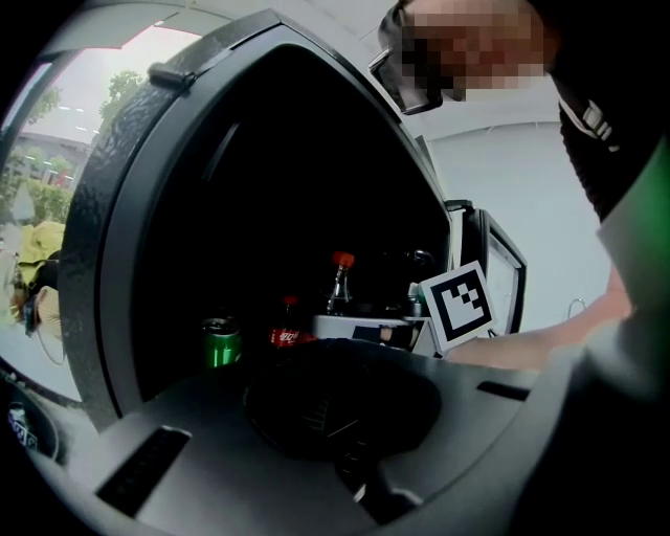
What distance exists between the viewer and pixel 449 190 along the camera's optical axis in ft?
4.36

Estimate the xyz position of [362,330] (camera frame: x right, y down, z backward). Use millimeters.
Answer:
(30, 71, -164)

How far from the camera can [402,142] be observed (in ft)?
0.37

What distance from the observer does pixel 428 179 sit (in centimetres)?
15.4

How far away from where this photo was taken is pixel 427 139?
4.689 ft

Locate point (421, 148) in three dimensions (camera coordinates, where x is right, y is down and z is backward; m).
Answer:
(0.491, -0.669, -0.716)

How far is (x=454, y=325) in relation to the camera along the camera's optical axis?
5.16 inches

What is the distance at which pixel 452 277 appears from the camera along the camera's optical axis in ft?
0.46

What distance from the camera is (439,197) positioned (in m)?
0.18

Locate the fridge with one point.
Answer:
(294, 178)

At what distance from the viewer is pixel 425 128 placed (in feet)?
4.54
